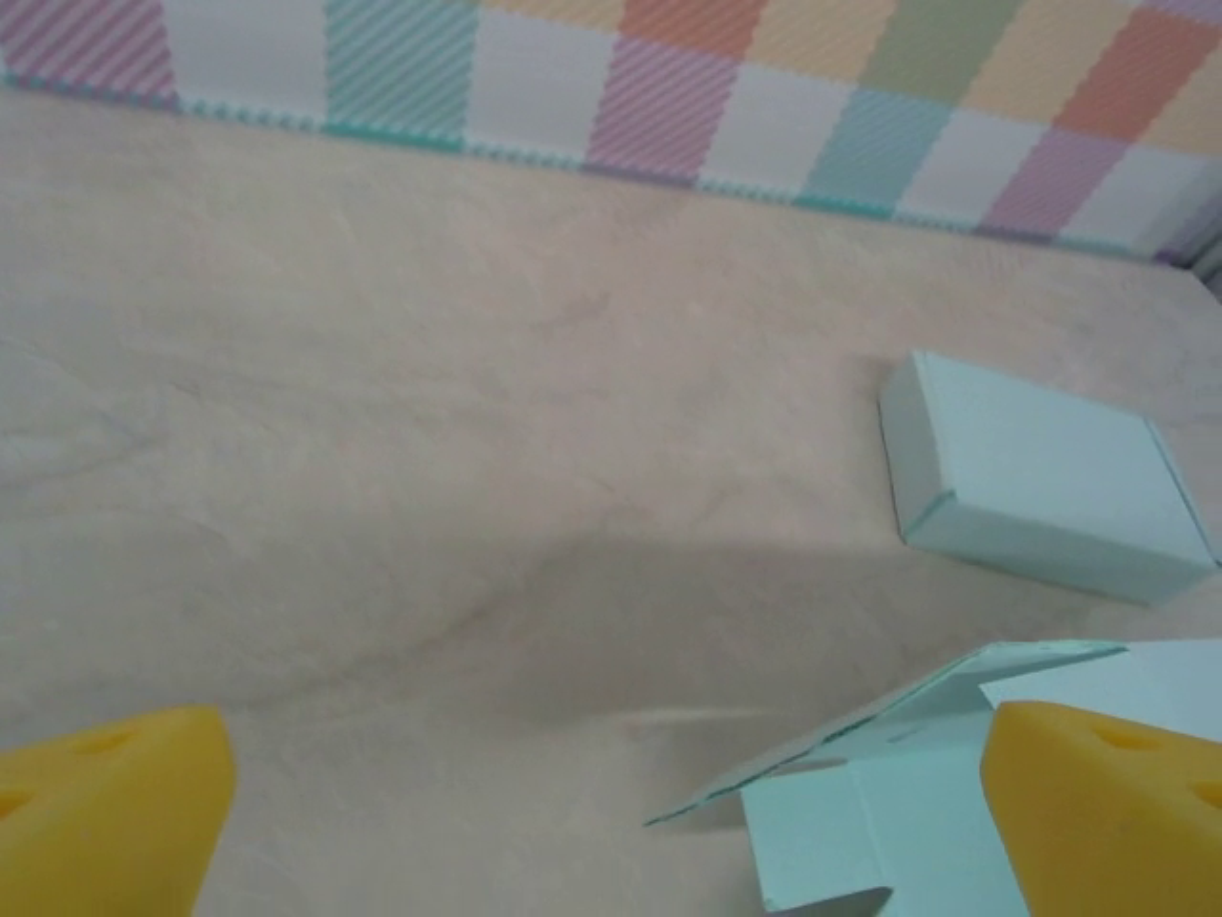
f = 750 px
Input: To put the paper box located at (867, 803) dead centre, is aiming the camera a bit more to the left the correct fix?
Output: no
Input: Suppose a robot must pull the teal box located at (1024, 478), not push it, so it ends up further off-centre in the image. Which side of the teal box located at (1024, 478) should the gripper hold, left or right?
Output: right
